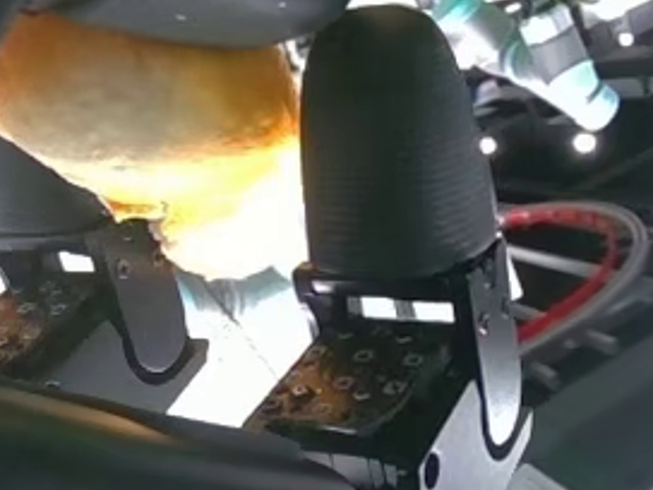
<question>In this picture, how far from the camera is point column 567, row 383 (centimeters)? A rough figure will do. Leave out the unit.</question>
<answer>445</answer>
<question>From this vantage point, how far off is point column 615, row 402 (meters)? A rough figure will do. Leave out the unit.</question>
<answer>4.14</answer>
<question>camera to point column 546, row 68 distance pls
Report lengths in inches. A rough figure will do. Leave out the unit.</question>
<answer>53</answer>
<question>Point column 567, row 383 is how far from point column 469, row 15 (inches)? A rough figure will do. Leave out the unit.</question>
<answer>123</answer>
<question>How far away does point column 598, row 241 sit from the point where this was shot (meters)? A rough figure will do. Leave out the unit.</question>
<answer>5.56</answer>
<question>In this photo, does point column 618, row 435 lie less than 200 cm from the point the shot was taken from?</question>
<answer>nope</answer>
